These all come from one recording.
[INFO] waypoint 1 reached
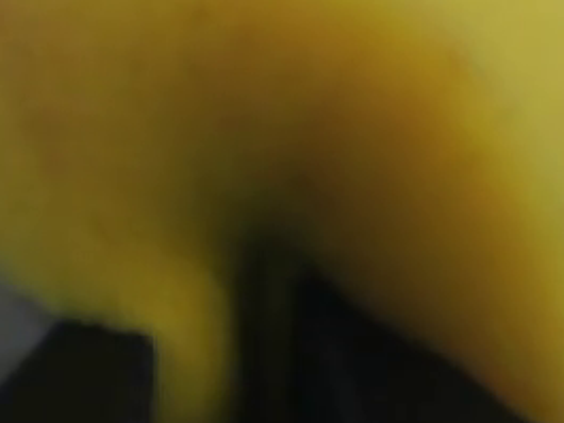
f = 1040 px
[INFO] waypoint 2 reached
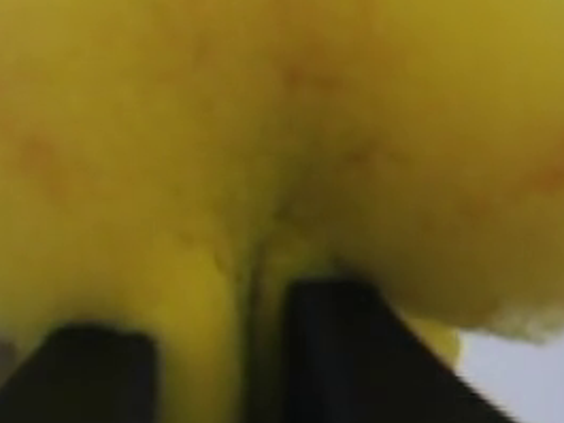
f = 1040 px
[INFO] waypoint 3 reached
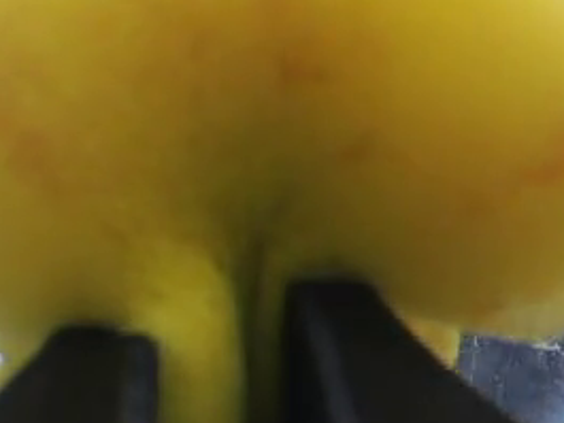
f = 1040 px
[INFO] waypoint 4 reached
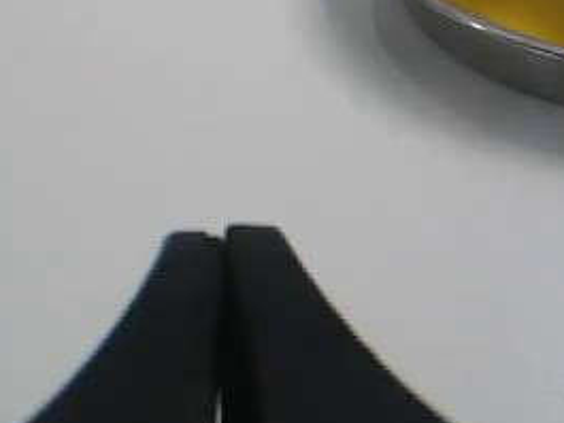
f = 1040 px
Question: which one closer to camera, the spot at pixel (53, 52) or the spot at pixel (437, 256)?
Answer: The spot at pixel (437, 256).

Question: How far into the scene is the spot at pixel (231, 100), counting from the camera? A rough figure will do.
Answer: 0.45 m.

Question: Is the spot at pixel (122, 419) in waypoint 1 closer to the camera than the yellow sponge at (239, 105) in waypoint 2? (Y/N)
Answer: Y.

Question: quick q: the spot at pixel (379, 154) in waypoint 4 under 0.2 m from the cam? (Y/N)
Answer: N.

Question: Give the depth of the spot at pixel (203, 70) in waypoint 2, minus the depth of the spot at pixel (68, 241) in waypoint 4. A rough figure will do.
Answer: -0.27 m.

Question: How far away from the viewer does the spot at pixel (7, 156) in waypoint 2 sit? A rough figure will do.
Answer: 0.10 m.

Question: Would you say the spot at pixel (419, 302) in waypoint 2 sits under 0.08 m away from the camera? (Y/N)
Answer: N.

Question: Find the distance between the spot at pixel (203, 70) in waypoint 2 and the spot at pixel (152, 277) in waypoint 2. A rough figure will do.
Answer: 0.02 m.

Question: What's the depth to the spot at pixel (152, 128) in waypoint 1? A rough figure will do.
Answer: 0.10 m.

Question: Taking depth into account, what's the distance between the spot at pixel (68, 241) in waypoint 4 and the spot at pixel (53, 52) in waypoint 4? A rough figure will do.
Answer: 0.13 m.

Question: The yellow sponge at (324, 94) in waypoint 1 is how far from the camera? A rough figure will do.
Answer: 0.10 m.

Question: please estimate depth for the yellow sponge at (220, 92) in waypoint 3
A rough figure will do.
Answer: 0.10 m.

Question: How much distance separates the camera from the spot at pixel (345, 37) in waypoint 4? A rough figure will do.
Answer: 0.50 m.

